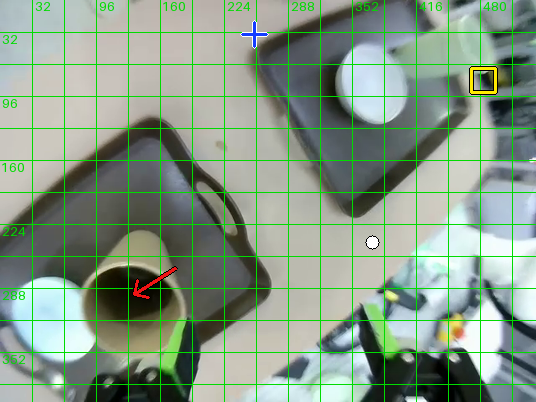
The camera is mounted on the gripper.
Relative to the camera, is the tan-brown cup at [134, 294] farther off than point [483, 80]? No.
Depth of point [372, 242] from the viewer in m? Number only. 0.491
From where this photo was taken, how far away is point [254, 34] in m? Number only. 0.375
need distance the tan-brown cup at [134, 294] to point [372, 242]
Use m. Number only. 0.376
